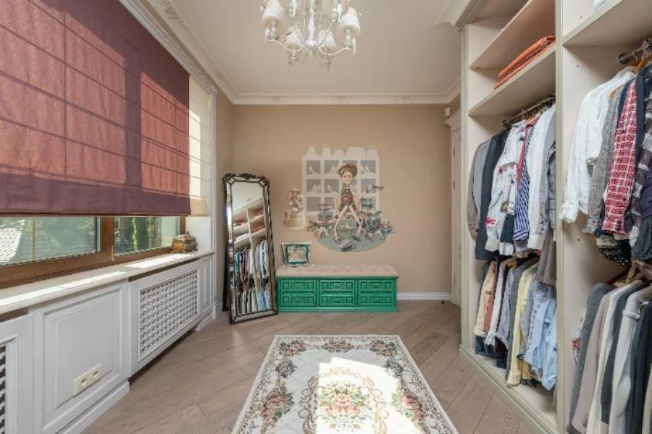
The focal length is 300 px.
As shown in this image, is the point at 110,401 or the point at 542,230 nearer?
the point at 542,230

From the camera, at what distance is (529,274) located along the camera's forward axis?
164cm

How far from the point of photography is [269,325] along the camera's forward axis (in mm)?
2932

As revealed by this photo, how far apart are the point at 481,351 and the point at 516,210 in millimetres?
1101

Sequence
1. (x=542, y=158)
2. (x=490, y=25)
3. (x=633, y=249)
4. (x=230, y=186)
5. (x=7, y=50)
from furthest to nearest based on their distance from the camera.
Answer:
(x=230, y=186)
(x=490, y=25)
(x=542, y=158)
(x=7, y=50)
(x=633, y=249)

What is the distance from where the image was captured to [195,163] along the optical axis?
278 centimetres

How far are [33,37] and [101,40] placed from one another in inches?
15.9

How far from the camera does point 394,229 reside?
12.3 feet

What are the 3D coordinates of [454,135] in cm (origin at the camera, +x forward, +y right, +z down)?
(361, 157, -100)

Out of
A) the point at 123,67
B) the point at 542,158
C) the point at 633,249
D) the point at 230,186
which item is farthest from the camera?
the point at 230,186

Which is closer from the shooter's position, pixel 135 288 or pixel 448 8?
pixel 135 288

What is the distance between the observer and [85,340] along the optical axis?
1.51 meters

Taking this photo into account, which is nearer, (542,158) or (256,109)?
(542,158)

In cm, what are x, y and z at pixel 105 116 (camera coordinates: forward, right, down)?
(163, -122, -56)

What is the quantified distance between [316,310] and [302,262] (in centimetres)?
64

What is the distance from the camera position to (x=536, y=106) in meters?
1.69

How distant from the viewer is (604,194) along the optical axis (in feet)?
3.51

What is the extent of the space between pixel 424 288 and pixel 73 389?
3391mm

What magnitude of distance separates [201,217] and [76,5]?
6.22ft

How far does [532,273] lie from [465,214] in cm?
65

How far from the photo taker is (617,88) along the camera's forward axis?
3.76 ft

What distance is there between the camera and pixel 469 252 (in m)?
2.15

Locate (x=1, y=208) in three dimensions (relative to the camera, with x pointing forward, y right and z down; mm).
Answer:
(1101, -1207, -31)
